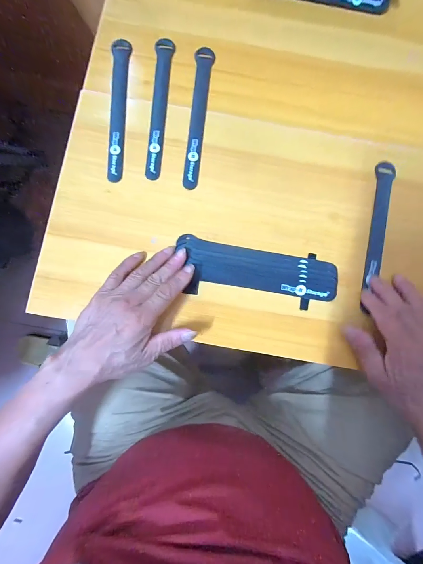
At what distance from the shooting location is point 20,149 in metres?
0.549

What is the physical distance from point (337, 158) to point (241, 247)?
184mm

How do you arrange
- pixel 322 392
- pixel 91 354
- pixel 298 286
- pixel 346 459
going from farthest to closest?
pixel 322 392
pixel 346 459
pixel 298 286
pixel 91 354

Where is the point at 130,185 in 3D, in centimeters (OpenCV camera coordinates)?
(-10.4, -12.4, 34.4)

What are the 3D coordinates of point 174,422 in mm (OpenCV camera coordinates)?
(-54, 203, 386)

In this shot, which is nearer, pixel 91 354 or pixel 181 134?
pixel 91 354

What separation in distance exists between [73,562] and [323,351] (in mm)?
299

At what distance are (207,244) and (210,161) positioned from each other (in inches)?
4.44

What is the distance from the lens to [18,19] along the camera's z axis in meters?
0.449

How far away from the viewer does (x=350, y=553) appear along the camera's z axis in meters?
0.722

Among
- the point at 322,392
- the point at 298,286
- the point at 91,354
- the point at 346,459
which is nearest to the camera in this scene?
the point at 91,354

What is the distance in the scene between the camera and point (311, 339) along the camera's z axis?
32.4 centimetres

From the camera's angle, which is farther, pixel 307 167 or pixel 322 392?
pixel 322 392

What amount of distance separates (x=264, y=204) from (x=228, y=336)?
179 mm

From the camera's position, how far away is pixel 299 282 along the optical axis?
32.8 centimetres

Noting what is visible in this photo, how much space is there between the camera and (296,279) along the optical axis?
0.330 meters

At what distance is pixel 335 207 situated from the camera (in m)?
0.353

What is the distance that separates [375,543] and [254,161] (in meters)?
1.004

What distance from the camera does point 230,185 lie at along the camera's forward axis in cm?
35.4

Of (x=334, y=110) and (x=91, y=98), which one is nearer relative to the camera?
(x=91, y=98)

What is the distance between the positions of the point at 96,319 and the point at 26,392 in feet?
0.311

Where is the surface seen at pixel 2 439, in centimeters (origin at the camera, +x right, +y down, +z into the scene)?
(-20.1, 15.1, 25.7)

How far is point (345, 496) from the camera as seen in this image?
0.361 metres
